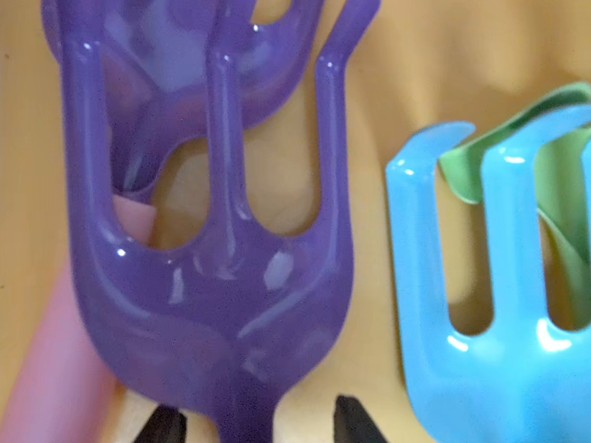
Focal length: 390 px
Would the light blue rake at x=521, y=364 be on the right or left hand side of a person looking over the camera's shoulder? Right
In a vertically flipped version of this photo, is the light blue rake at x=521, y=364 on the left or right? Right
